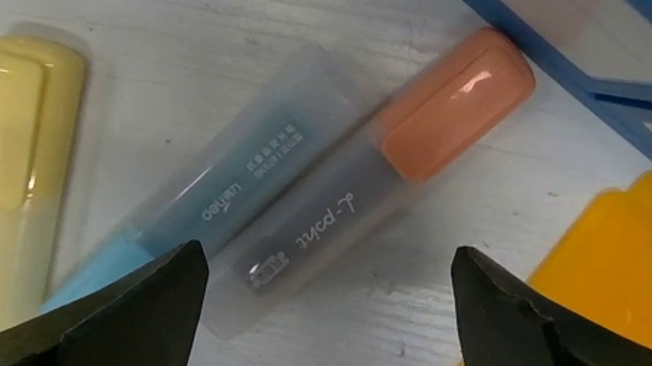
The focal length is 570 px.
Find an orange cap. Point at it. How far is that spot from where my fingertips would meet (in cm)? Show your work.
Where the fingertips would meet: at (327, 260), depth ≈ 14.9 cm
Orange cap: at (473, 86), depth ≈ 14.8 cm
Ahead = object depth − fingertip depth = 14.8 − 14.9 = -0.1 cm
Right of the fingertips ≈ 3.8 cm
Down from the fingertips ≈ -4.5 cm
Total distance = √(ahead² + right² + down²) = √((-0.1)² + 3.8² + (-4.5)²) = 5.9 cm
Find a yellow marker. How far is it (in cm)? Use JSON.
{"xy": [32, 86], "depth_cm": 14.6}
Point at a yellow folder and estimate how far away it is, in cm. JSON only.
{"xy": [648, 264], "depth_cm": 17.8}
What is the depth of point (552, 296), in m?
0.180
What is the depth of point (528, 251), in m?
0.176
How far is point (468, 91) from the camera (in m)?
0.148
